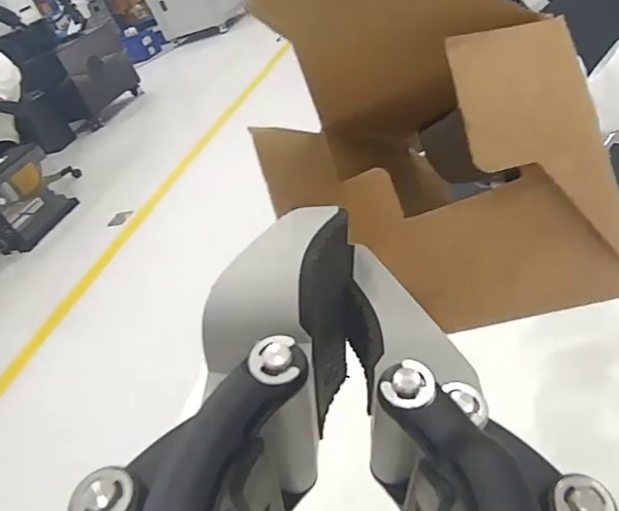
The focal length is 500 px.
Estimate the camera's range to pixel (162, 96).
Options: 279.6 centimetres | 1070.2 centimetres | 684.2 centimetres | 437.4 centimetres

437.4 centimetres

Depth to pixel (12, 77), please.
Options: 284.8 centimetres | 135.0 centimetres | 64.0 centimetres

284.8 centimetres

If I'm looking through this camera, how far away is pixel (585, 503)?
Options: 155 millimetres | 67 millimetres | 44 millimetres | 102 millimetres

67 millimetres

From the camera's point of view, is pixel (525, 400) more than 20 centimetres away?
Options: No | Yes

Yes

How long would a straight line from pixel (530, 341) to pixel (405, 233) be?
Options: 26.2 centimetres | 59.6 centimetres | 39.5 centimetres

39.5 centimetres

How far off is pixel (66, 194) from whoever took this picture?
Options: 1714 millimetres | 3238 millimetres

3238 millimetres

